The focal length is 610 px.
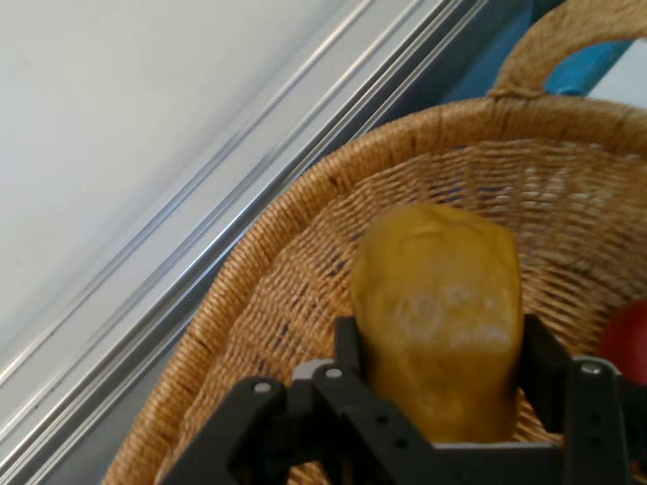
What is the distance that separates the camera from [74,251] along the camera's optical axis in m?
0.41

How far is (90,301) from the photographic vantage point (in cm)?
40.1

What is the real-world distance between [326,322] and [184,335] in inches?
3.06

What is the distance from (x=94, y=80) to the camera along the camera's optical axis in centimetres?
36.3

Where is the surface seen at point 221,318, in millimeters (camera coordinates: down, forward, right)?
(34, 273, -46)

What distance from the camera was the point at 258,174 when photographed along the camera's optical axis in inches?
16.24

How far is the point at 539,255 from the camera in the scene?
31.0cm

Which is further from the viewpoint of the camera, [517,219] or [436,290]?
[517,219]

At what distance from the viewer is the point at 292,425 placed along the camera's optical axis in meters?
0.13

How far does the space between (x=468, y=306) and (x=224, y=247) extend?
10.43 inches

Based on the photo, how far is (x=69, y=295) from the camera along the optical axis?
0.41 metres

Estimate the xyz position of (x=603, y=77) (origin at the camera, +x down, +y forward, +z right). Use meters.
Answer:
(-0.100, 0.375, 0.169)

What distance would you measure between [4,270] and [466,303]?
0.33m

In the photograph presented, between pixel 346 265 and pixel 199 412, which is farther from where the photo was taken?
pixel 346 265

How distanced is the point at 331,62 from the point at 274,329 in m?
0.23

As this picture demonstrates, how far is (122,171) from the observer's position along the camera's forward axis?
1.345ft

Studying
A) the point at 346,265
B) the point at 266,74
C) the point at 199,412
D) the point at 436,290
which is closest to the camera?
the point at 436,290
